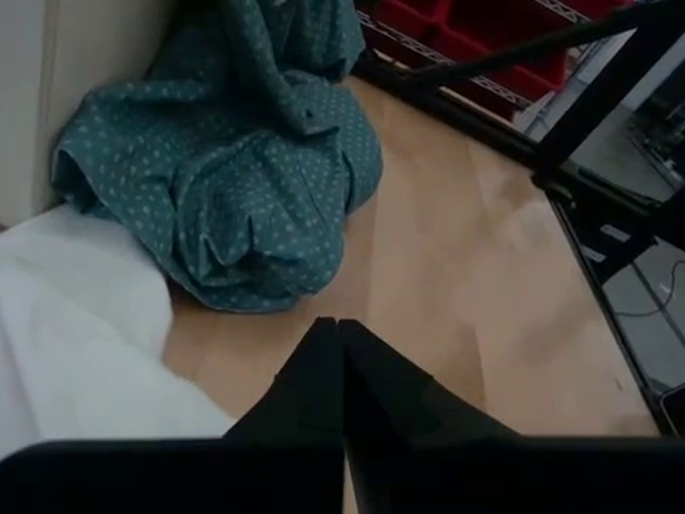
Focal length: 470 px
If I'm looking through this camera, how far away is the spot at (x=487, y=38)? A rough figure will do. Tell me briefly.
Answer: Somewhere near 78 in.
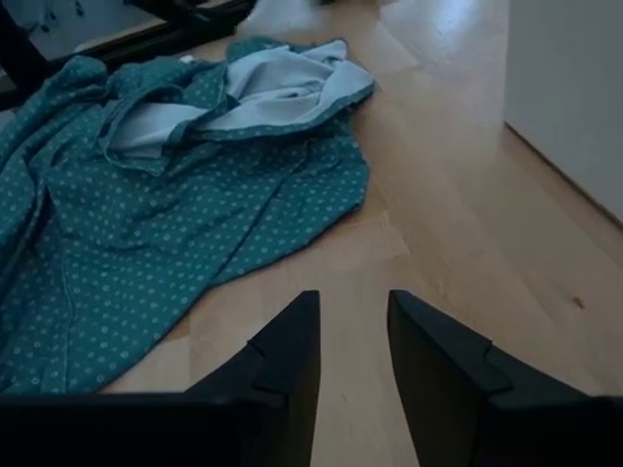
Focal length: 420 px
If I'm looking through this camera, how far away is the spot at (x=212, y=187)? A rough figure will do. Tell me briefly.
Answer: Somewhere near 11 in.
